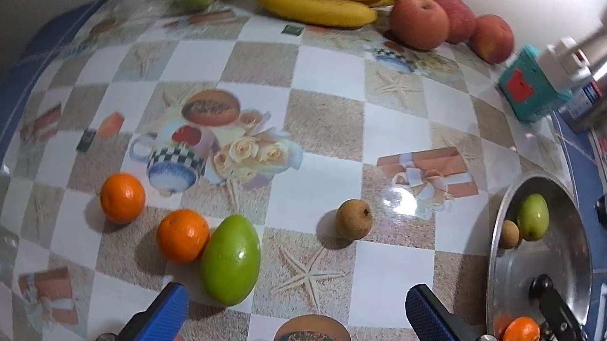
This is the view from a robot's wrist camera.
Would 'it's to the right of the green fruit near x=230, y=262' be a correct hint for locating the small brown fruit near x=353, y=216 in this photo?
Yes
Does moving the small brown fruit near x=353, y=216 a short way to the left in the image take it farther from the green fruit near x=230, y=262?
No
